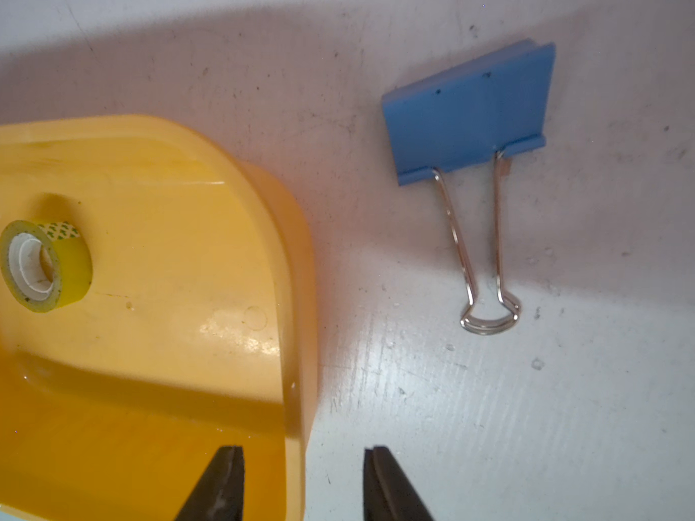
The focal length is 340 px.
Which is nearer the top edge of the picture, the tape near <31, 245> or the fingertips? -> The tape near <31, 245>.
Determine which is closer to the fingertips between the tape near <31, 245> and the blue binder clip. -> The blue binder clip.
